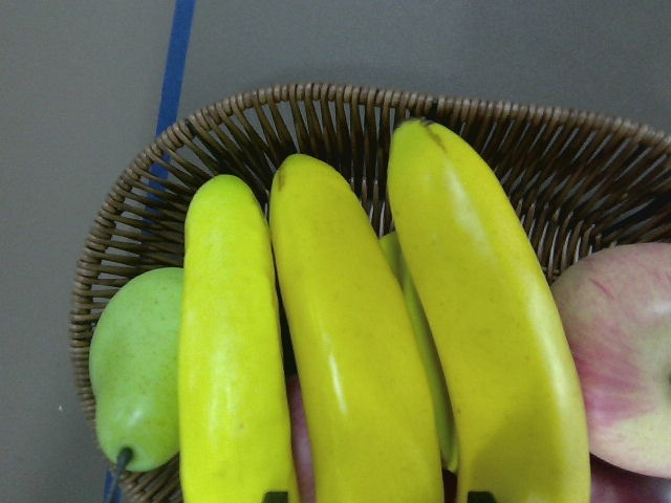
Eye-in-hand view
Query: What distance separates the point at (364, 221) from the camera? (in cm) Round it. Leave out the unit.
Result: 18
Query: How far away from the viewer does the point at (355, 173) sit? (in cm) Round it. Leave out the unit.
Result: 23
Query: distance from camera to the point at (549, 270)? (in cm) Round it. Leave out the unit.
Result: 22
